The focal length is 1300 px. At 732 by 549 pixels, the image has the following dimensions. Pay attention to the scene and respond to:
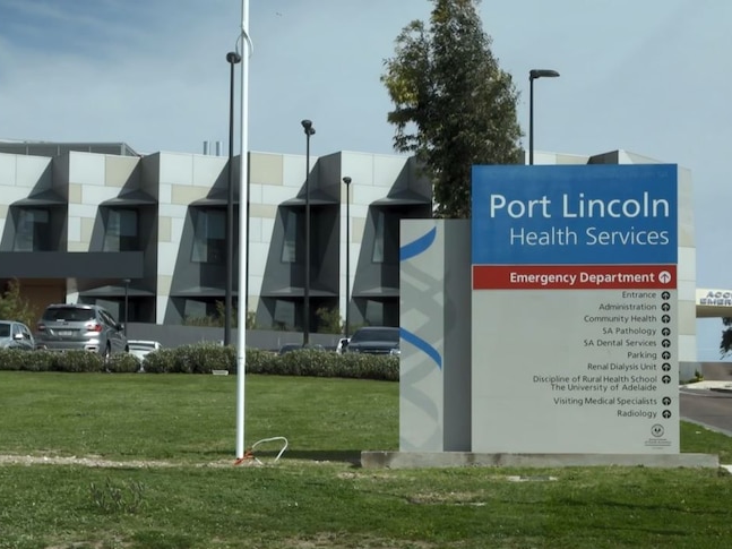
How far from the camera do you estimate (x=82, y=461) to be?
44.4 ft

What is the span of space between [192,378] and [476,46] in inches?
544

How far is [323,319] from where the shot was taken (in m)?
63.6

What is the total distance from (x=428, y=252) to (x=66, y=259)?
45385mm

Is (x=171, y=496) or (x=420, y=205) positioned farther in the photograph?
(x=420, y=205)

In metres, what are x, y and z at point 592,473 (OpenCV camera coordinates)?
(2.19, 1.93, 12.62)

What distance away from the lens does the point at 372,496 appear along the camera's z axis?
10.6 m

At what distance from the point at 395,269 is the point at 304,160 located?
714 cm

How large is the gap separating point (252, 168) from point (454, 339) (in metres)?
50.1

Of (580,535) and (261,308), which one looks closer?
(580,535)

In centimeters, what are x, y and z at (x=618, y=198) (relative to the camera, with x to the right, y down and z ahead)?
(262, -79, 1352)

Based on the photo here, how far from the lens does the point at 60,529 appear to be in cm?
887

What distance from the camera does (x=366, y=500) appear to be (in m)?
10.4

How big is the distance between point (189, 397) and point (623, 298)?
11985 mm

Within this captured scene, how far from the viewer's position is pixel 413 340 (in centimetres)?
1394

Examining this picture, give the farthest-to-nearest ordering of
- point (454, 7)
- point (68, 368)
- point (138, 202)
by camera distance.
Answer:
point (138, 202) → point (454, 7) → point (68, 368)

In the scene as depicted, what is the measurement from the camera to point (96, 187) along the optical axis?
209 feet

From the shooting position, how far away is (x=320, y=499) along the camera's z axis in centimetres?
1035

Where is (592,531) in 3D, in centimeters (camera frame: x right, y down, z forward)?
(157, 179, 906)

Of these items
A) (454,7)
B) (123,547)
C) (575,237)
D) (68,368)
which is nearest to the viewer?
(123,547)

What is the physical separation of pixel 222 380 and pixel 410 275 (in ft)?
50.9

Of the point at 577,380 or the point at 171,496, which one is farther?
the point at 577,380

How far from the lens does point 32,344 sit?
35.3m
